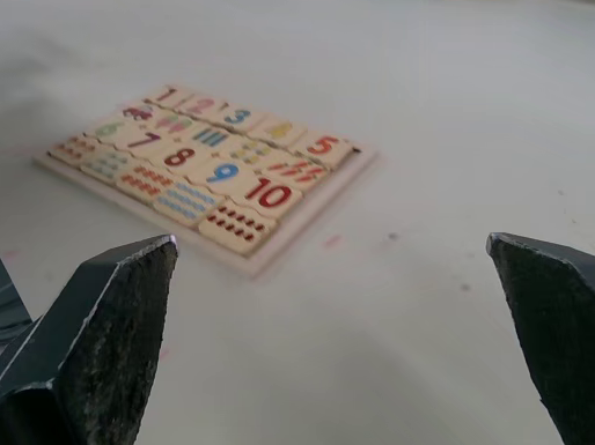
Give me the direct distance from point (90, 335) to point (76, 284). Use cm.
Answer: 1.1 centimetres
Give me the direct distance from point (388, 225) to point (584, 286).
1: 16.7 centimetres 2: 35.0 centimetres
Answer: 1: 16.7 centimetres
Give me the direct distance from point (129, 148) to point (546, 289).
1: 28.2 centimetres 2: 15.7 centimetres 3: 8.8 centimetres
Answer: 1: 28.2 centimetres
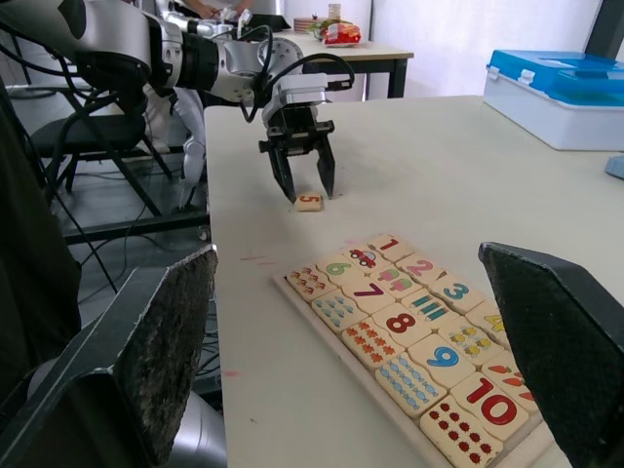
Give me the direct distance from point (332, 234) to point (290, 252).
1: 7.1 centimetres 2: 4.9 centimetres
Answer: 2: 4.9 centimetres
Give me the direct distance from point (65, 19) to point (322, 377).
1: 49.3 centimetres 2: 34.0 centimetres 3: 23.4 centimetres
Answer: 2: 34.0 centimetres
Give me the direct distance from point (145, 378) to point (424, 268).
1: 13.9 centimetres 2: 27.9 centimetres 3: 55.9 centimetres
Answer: 2: 27.9 centimetres
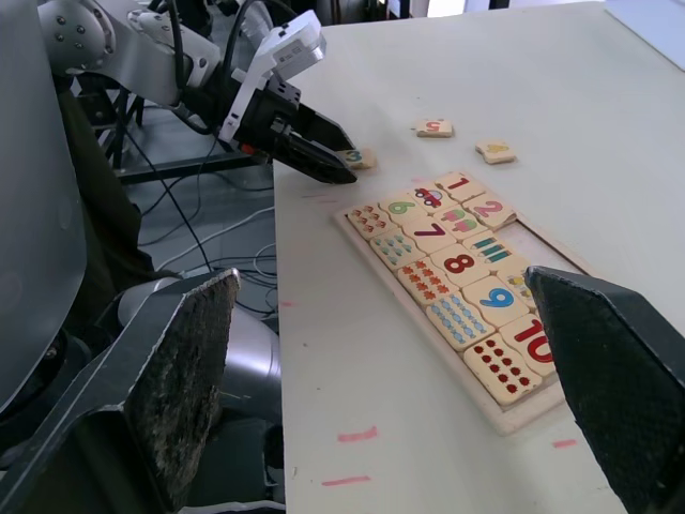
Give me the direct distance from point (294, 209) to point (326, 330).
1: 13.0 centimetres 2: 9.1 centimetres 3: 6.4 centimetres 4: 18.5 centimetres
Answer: 1: 13.0 centimetres
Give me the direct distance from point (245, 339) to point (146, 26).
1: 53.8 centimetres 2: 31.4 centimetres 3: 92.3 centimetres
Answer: 2: 31.4 centimetres
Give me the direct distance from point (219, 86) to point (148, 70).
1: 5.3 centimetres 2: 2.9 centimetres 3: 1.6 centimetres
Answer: 1: 5.3 centimetres
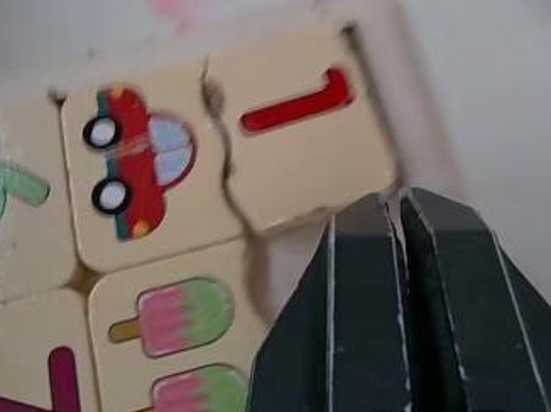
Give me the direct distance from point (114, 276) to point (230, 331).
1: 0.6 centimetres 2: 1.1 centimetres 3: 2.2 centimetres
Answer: 3: 2.2 centimetres
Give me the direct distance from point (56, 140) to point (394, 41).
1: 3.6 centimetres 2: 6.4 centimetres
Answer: 2: 6.4 centimetres
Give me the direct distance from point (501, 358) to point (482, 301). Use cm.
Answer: 0.8 centimetres
